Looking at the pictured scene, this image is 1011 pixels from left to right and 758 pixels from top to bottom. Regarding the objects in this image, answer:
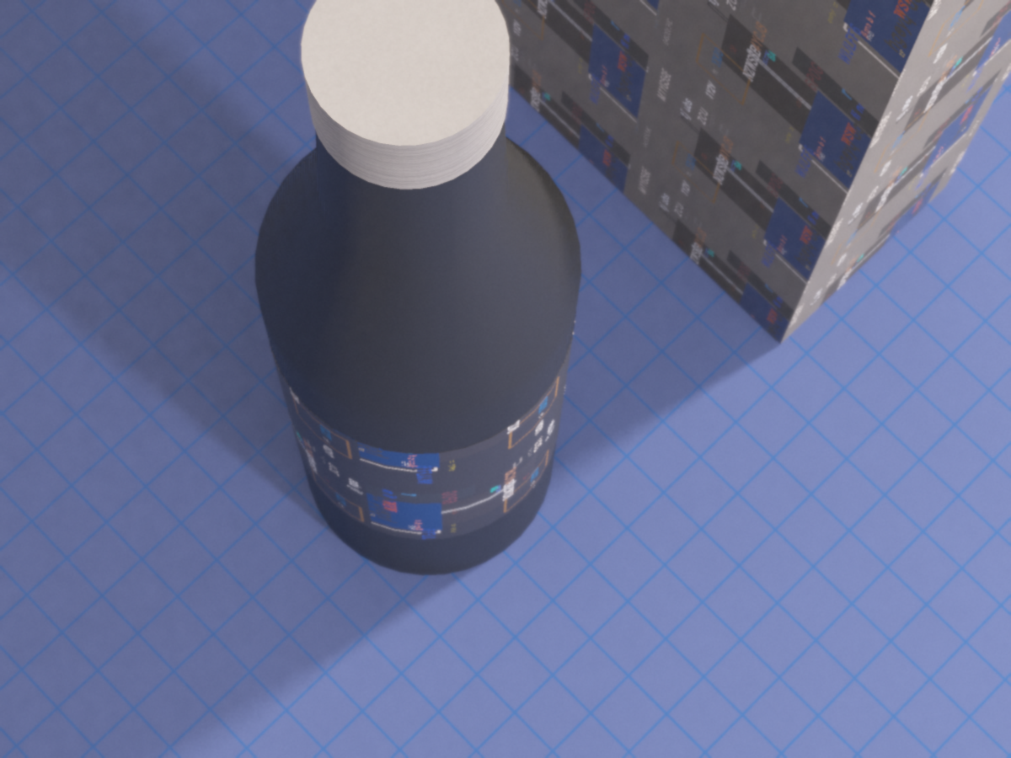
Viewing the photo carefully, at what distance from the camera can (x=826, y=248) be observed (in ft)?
1.62

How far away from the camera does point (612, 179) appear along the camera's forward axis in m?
0.56

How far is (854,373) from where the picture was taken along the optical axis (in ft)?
1.82

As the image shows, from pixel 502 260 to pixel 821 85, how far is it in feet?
0.28

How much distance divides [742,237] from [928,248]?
0.07 meters

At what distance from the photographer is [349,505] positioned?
490 millimetres

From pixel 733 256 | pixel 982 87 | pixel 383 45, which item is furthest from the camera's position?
pixel 733 256

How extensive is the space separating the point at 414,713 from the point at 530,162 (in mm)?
173

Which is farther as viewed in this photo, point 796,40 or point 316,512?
point 316,512

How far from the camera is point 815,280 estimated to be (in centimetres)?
51.9

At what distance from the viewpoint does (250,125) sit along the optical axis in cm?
57.1

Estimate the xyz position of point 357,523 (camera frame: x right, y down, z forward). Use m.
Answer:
(-0.033, 0.032, 0.504)

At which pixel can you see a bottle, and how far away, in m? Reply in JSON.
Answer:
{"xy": [419, 287], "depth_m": 0.375}

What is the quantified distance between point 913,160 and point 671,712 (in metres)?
0.14

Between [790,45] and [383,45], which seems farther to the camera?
[790,45]

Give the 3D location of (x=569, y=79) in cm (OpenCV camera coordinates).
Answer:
(1.5, -7.1, 53.7)

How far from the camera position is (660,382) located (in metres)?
0.55

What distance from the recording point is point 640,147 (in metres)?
0.53
